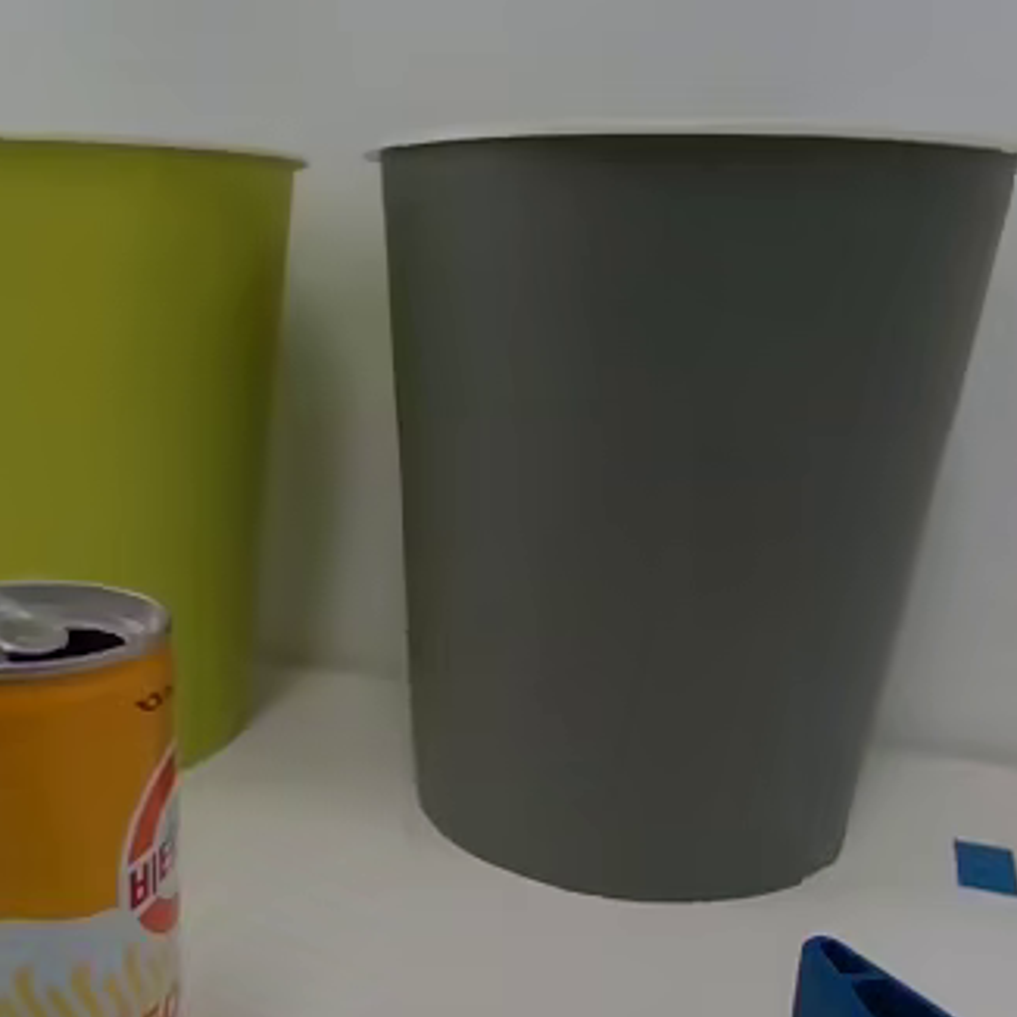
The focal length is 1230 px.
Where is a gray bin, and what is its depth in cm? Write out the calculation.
Position in the image: (681, 510)
Endpoints: (701, 132), (701, 900)
Apparent size = 900 - 132 = 768 px
Physical size ≈ 23.0 cm
Distance = focal length * physical size / apparent size = 1230 * 23.0 / 768 = 36.8 cm
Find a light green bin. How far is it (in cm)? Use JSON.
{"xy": [26, 416], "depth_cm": 40.5}
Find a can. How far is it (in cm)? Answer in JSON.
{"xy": [26, 943], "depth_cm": 20.4}
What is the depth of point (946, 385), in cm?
35.8
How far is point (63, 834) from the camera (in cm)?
20.0
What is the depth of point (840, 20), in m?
0.46
